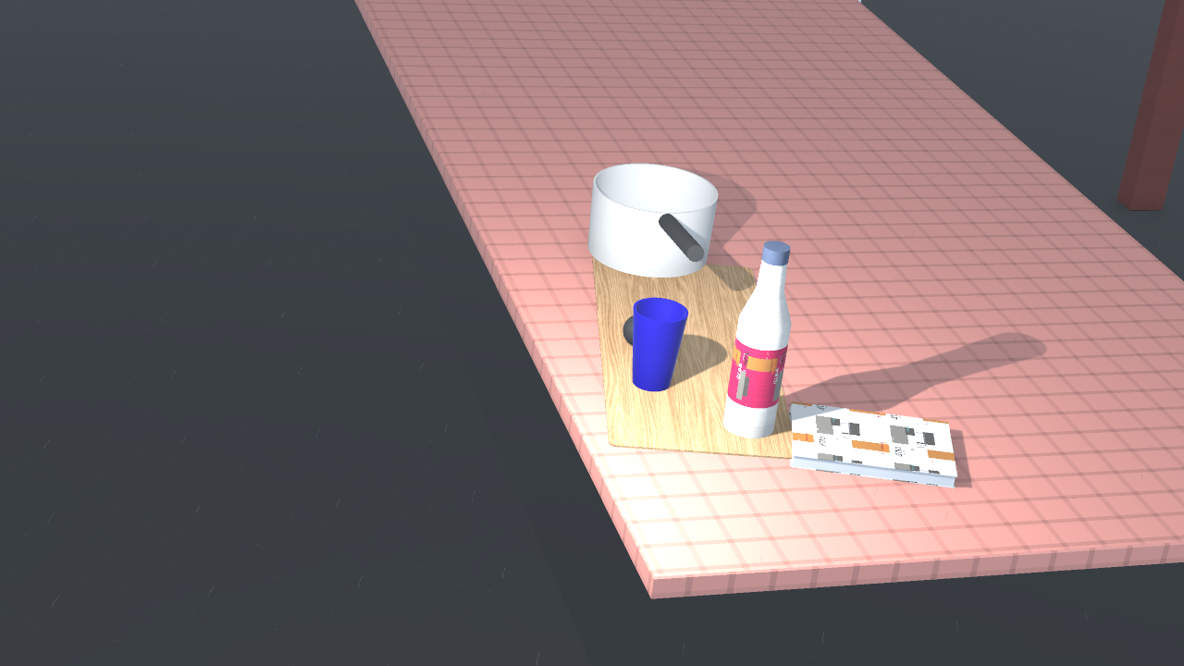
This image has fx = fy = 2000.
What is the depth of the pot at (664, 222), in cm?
267.8
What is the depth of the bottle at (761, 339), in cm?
239.4
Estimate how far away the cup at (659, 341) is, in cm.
241.3
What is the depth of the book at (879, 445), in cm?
230.9
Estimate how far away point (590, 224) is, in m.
2.714
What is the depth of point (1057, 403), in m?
2.475
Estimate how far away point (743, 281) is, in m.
2.690
